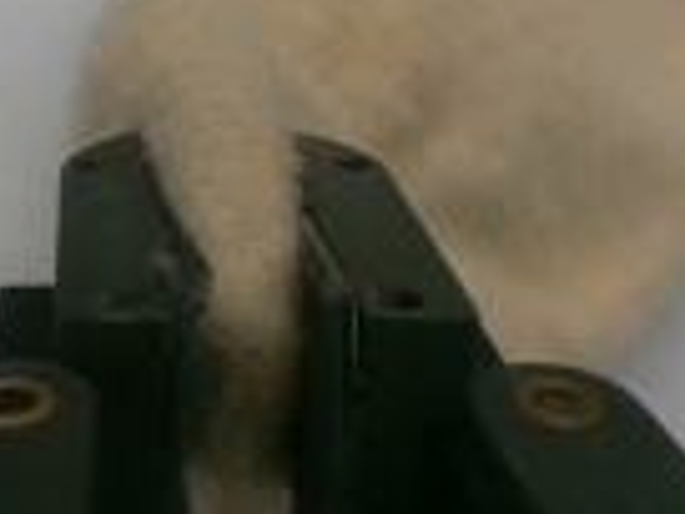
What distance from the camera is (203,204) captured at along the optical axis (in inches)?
3.78

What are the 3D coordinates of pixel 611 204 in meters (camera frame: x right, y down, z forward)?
(0.037, -0.008, 0.165)

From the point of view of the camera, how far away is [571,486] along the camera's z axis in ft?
0.233

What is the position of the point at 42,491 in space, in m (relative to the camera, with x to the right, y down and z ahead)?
(-0.018, 0.014, 0.064)

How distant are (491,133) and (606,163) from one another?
1.9 centimetres

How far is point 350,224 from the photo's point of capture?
0.305 ft

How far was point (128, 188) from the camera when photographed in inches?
3.92

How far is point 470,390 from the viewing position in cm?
8.0

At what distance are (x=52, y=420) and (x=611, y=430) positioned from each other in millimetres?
36

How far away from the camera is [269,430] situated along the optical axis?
9.1 centimetres

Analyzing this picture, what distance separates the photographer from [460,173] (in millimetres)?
151

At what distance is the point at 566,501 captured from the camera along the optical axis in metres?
0.070

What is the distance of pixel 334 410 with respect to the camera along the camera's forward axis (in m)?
0.083

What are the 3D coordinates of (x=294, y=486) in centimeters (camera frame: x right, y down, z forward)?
(-0.4, 1.9, 9.2)
